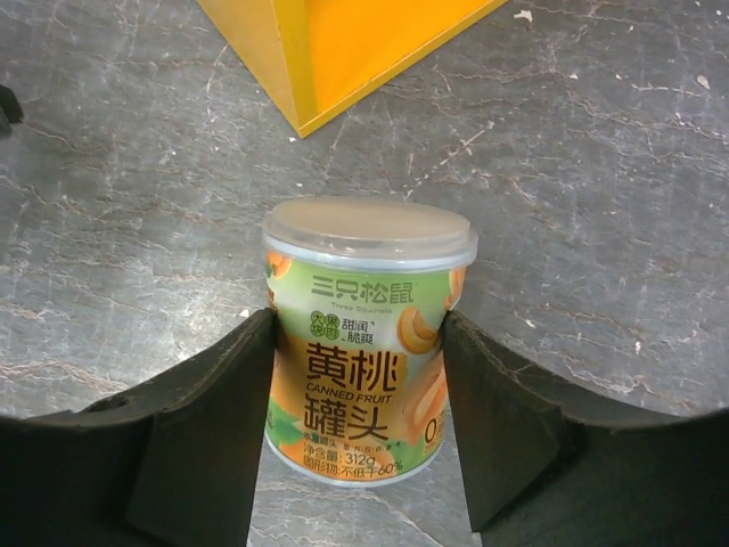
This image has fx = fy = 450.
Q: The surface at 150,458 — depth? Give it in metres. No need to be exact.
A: Around 0.06 m.
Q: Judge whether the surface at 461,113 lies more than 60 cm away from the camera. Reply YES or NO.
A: NO.
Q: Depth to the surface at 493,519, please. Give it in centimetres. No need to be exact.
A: Around 9 cm.
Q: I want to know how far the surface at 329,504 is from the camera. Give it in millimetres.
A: Around 218 mm.
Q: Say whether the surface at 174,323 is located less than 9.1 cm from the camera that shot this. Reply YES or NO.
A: NO.
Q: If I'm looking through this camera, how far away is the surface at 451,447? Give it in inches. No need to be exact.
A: Around 9 in.
